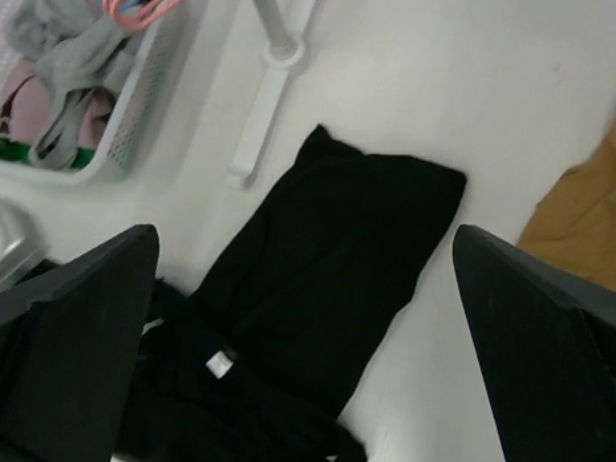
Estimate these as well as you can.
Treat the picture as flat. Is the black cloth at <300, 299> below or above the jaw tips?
below
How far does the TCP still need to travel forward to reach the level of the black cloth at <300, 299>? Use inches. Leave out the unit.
6.4
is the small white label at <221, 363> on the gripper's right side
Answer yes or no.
no
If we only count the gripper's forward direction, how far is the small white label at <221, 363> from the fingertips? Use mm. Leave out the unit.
105
